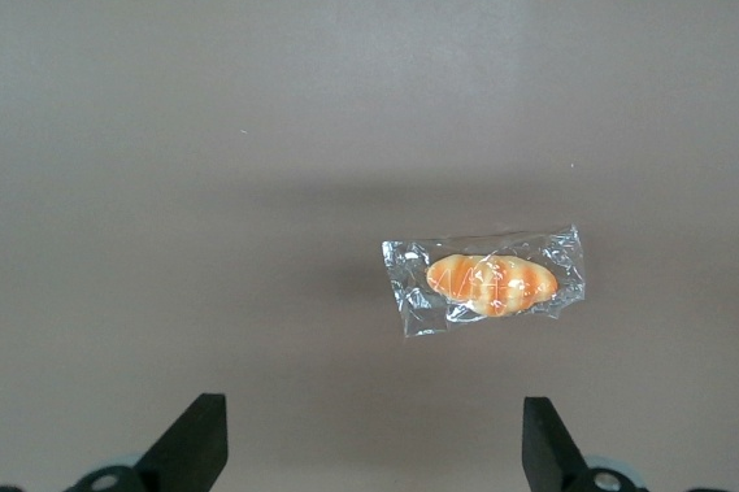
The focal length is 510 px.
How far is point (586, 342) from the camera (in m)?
0.554
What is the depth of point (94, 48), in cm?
49.2
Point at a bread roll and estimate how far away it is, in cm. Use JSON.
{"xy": [490, 281], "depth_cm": 50.0}
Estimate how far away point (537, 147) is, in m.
0.508
